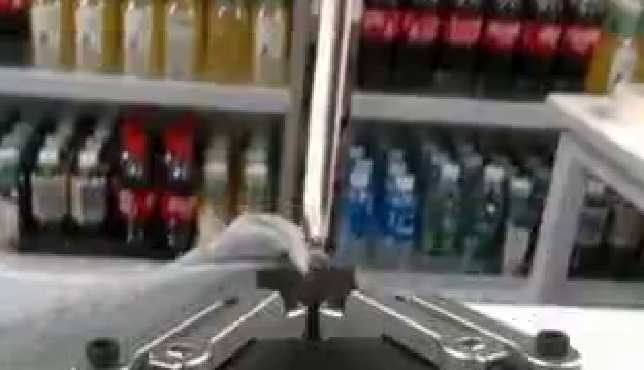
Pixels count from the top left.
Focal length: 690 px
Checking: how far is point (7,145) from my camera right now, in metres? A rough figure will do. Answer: Maybe 1.18 m.
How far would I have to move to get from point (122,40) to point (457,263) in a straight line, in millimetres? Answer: I get 718 mm.
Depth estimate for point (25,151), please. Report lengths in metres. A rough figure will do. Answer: 1.19 m from the camera.
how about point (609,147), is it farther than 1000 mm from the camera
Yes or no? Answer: No.
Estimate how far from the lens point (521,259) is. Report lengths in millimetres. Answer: About 1288 mm from the camera.
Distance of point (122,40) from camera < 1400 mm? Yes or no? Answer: Yes.
